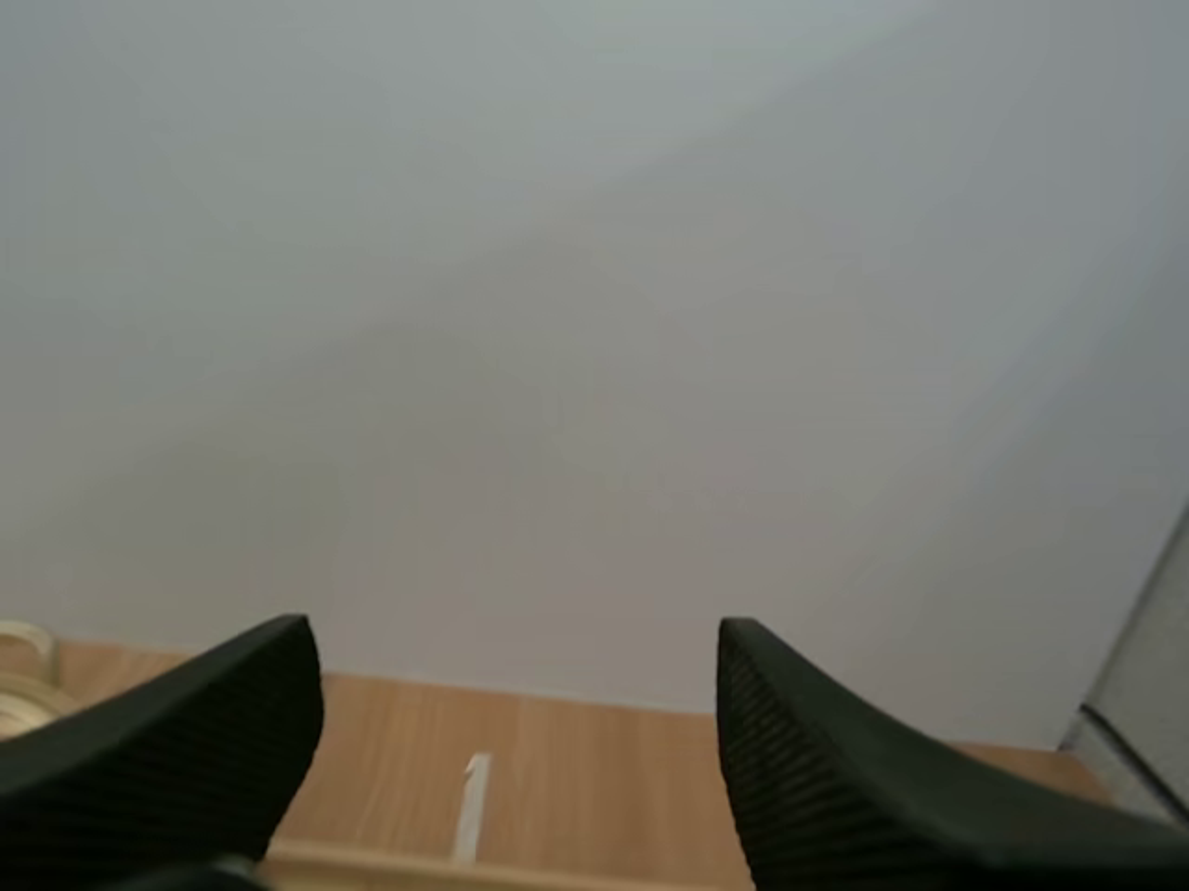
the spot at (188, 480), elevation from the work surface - 13.1 centimetres
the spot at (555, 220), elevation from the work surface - 31.3 centimetres
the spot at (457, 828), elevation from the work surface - 0.0 centimetres
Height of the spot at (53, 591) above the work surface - 3.5 centimetres
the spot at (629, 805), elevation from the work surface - 0.0 centimetres
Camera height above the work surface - 35.5 centimetres
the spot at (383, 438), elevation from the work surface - 17.6 centimetres
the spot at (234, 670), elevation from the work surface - 28.7 centimetres
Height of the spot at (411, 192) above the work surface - 31.6 centimetres
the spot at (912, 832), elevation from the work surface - 30.9 centimetres
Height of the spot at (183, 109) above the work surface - 33.8 centimetres
